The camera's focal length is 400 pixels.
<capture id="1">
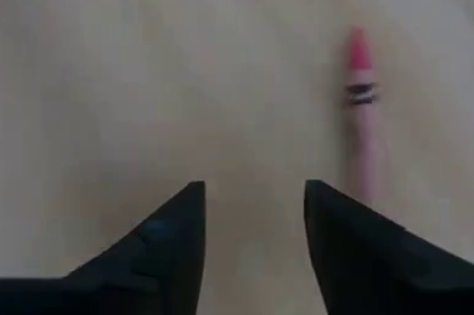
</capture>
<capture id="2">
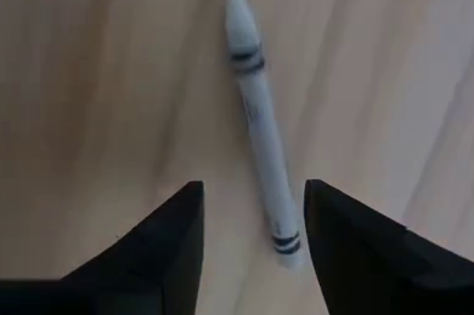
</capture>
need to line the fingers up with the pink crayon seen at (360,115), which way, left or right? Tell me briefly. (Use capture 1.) Right, no doubt.
